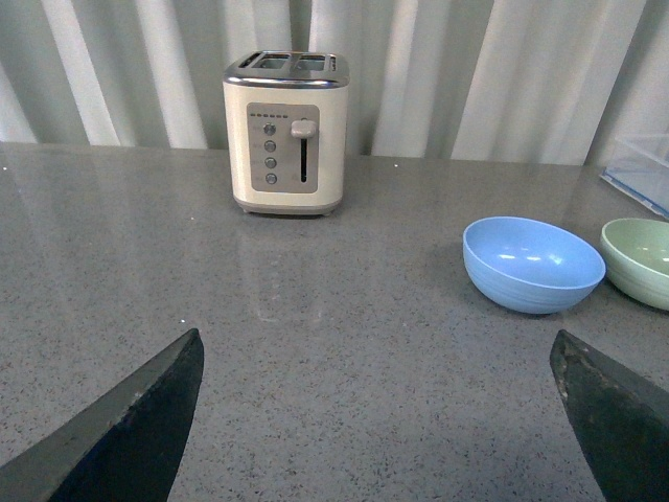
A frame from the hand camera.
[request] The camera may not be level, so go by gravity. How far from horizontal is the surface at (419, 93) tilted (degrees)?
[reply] 85
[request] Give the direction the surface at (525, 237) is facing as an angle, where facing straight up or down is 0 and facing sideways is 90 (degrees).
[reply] 71
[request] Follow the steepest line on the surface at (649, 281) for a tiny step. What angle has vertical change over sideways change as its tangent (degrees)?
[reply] 71
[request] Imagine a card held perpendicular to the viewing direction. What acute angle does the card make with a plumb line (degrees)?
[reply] 31
